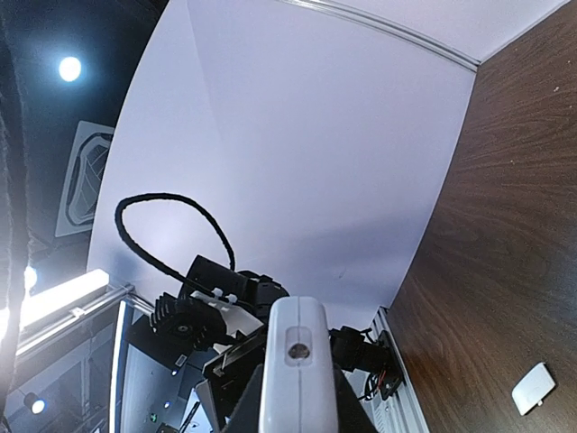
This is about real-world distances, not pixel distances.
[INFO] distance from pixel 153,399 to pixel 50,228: 3.48m
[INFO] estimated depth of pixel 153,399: 3.86m
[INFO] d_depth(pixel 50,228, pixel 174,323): 1.61m
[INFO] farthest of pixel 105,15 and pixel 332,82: pixel 105,15
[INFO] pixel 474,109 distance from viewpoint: 0.60m
